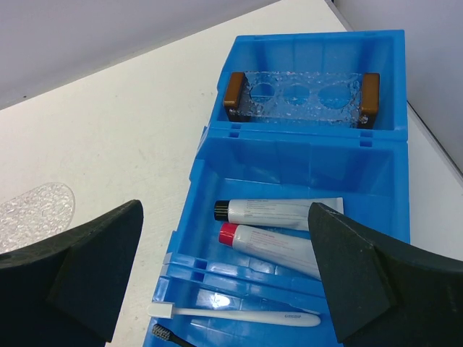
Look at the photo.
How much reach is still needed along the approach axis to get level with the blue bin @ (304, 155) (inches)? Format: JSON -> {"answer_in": 5.3}
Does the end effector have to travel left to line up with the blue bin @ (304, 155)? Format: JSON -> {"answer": false}
